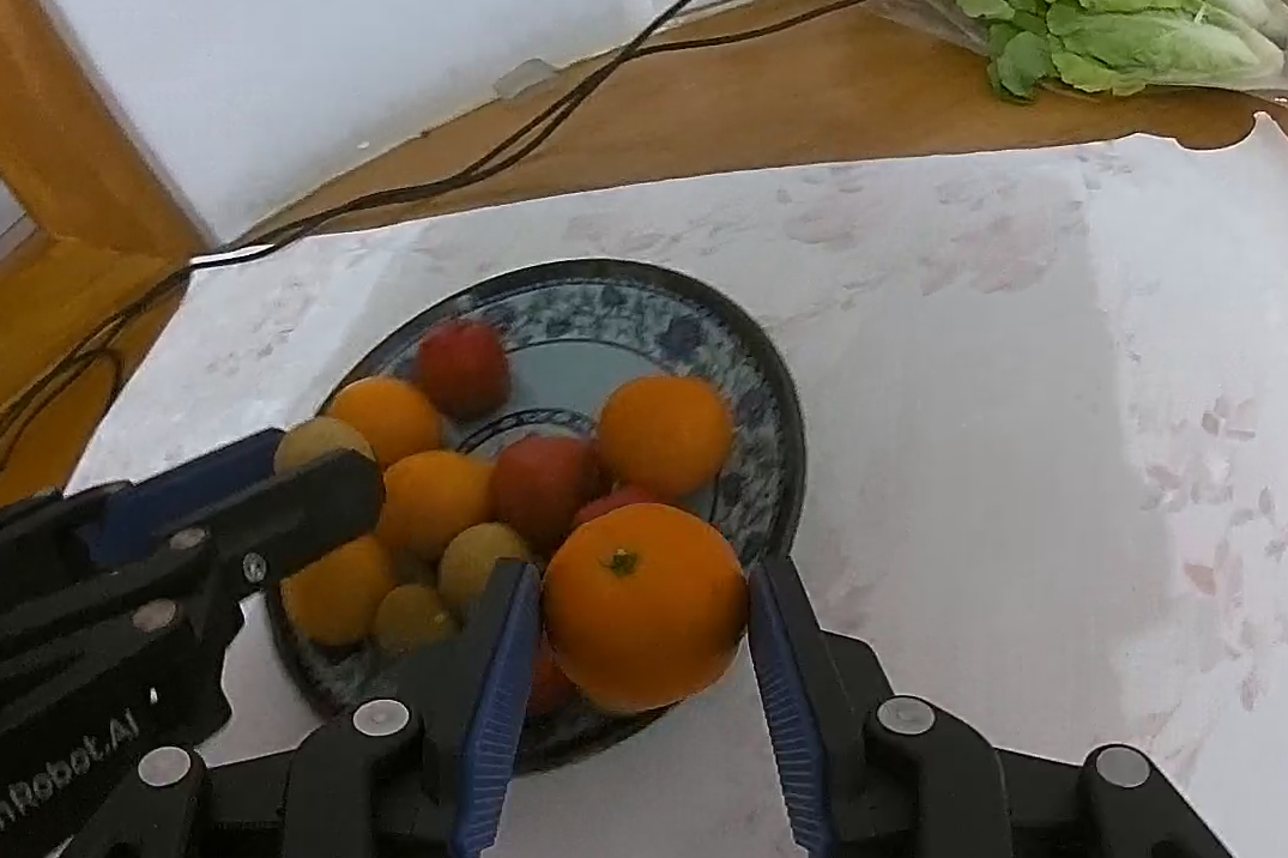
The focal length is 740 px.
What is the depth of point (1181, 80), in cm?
25.3
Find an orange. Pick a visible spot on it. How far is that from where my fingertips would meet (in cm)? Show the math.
Where the fingertips would meet: pixel (655, 594), depth ≈ 12.9 cm
Orange: pixel (644, 602), depth ≈ 11.0 cm
Forward = object depth − fingertip depth = 11.0 − 12.9 = -1.9 cm
Right of the fingertips ≈ -0.2 cm
Down from the fingertips ≈ -0.4 cm
Straight-line distance = √(forward² + right² + down²) = √((-1.9)² + (-0.2)² + (-0.4)²) = 2.0 cm
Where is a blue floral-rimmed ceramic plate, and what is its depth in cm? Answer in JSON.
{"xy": [584, 326], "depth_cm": 25.3}
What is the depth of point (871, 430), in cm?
20.5
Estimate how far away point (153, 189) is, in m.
0.382
